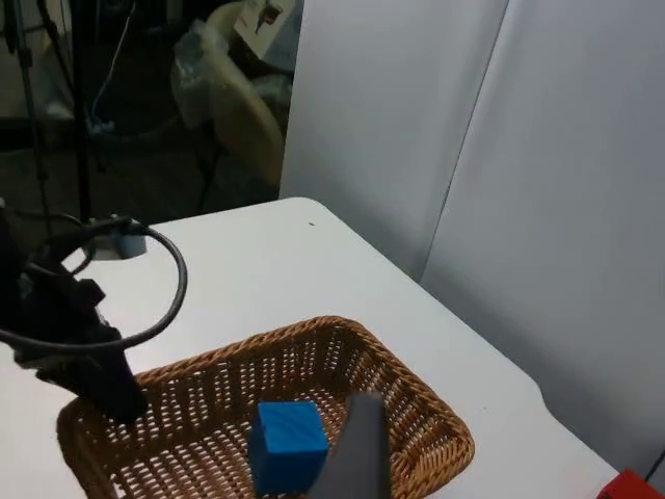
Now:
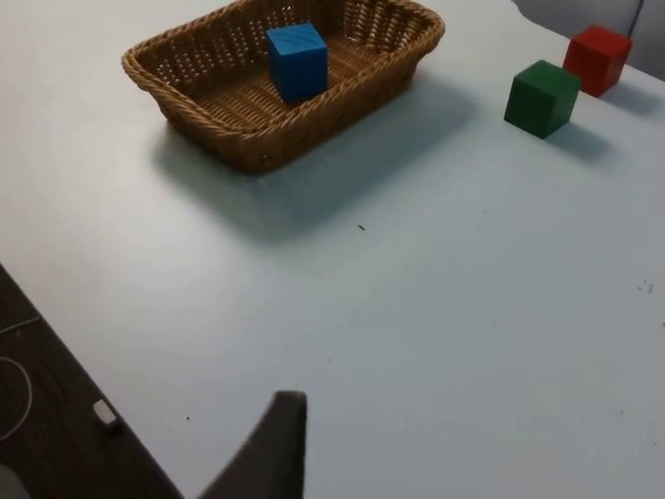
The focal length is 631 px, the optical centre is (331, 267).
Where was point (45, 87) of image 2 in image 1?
out of view
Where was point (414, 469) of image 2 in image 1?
out of view
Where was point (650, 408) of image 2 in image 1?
out of view
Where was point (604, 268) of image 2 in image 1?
out of view
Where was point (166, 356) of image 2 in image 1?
out of view
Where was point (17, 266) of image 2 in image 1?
out of view
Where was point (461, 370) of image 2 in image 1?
out of view
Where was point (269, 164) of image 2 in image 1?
out of view
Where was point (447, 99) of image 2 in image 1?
out of view
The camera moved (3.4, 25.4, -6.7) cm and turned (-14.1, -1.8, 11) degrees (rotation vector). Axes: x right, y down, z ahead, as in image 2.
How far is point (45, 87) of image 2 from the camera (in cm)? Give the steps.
Match in image 1: out of view, so can't triangulate
Depth ≈ 68.1 cm
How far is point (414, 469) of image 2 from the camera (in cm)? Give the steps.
Match in image 1: out of view, so can't triangulate
Depth ≈ 40.4 cm
